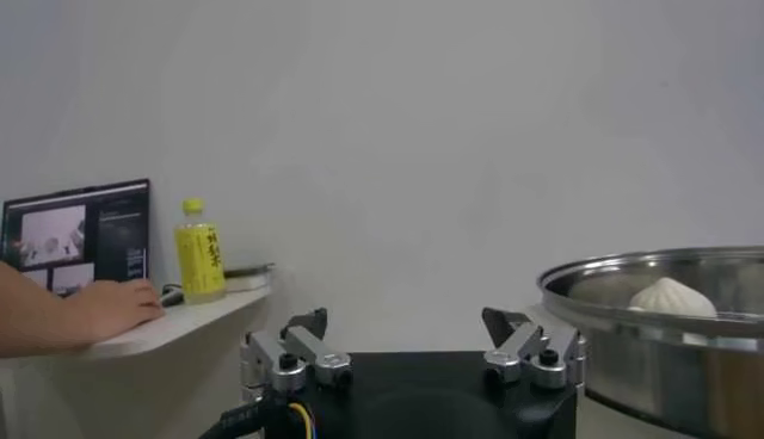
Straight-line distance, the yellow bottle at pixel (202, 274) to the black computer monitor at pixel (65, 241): 428 millimeters.
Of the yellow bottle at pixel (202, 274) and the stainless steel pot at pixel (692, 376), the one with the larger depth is the yellow bottle.
